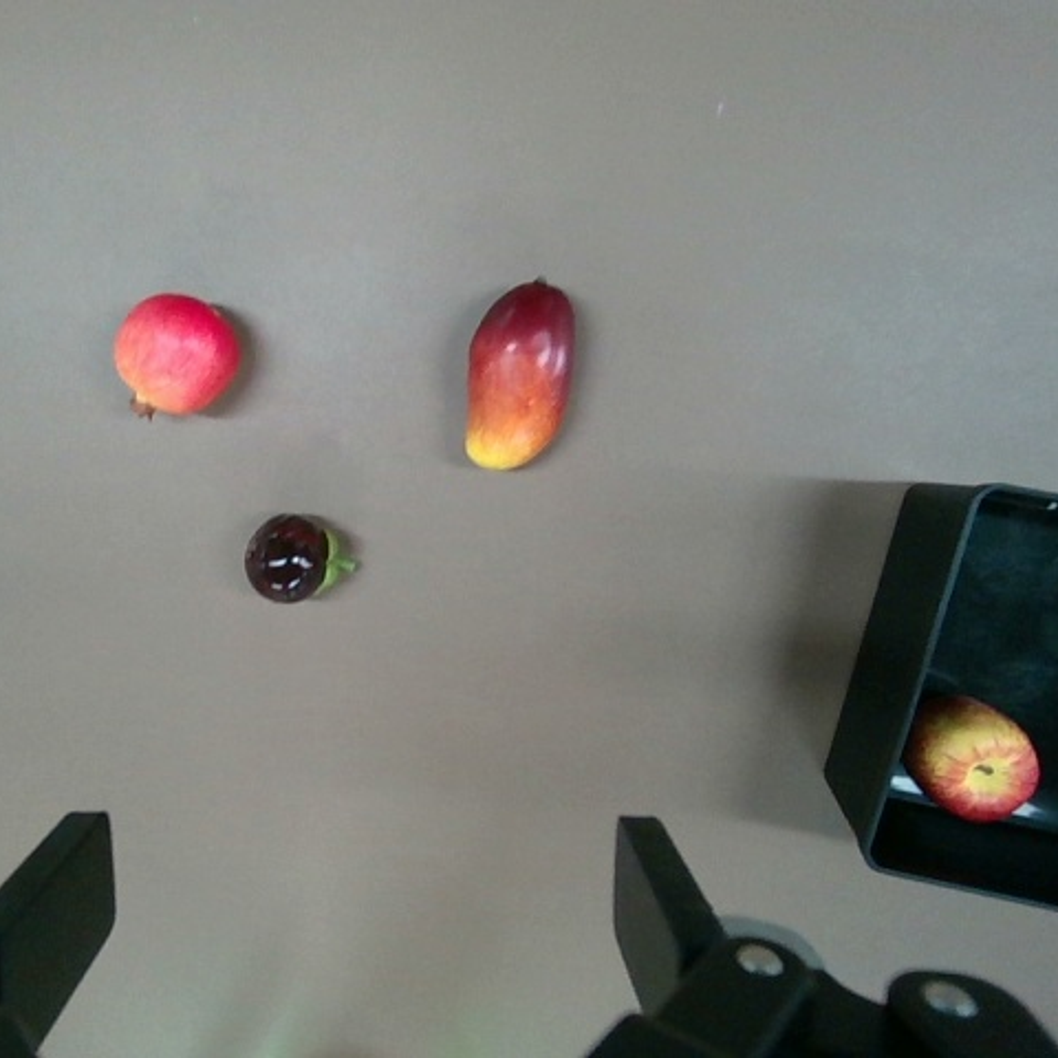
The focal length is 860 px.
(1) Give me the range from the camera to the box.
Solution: 57.9 centimetres
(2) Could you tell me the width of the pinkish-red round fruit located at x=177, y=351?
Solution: 8.1 centimetres
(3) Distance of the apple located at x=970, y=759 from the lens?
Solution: 53.2 centimetres
